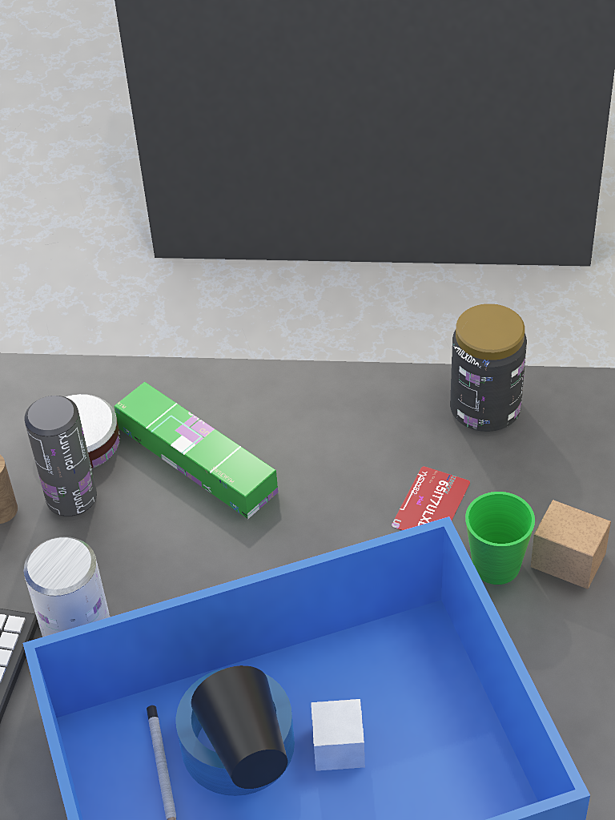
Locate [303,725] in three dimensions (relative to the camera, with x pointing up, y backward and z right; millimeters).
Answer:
(-289, -1448, -4)

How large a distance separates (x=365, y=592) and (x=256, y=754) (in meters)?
0.226

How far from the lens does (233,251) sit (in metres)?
3.160

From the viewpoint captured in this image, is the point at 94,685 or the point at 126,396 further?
the point at 126,396

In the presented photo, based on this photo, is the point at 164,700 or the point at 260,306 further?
the point at 260,306

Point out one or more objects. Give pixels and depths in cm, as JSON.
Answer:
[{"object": "box", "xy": [197, 450], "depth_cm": 162.9}, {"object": "block", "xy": [338, 734], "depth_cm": 139.0}]

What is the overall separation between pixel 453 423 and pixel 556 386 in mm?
124

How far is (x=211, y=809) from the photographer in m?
1.396

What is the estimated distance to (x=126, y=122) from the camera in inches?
137.43

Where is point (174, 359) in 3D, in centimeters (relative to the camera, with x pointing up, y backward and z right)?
(5.6, -176.9, -14.8)

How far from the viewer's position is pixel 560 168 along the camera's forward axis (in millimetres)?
2941

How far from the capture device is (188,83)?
2859mm

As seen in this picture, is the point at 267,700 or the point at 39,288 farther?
the point at 39,288

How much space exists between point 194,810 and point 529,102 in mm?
1770

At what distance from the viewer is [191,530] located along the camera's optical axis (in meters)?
1.607

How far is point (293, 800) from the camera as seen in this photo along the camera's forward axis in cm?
139.8

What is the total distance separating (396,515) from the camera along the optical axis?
1.608m

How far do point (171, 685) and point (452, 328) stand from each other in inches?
64.83
